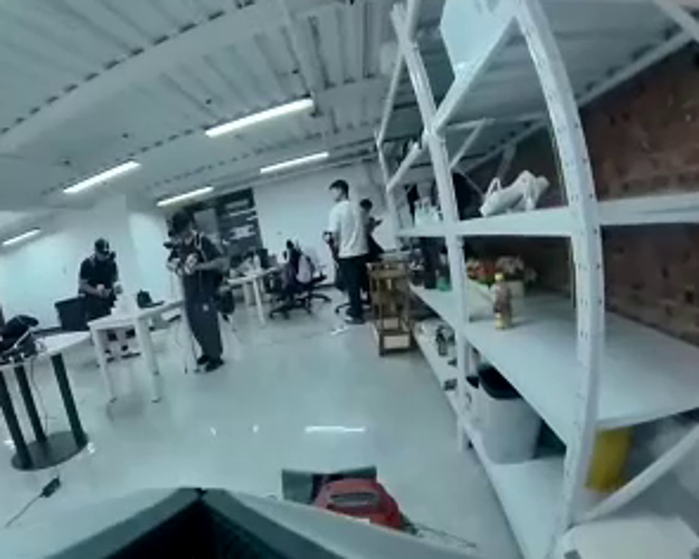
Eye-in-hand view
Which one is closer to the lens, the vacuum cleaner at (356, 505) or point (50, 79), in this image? The vacuum cleaner at (356, 505)
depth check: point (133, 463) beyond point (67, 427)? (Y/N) N
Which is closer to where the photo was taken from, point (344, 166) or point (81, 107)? Point (81, 107)
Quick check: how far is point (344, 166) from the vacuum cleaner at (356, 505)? About 522 centimeters
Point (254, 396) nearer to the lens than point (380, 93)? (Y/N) Y
